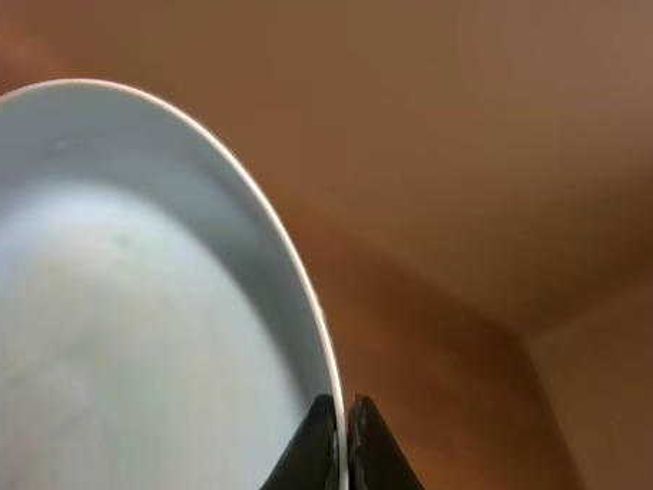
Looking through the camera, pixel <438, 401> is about 0.59 metres away.
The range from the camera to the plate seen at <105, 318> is 0.14 metres.
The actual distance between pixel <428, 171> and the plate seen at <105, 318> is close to 0.51 metres.
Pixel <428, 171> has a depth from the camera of 0.59 metres.
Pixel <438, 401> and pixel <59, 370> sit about 0.53 metres from each other.
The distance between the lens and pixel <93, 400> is 0.14 metres.
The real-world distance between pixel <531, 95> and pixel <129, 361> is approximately 0.53 metres.
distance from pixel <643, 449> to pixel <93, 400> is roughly 0.87 metres
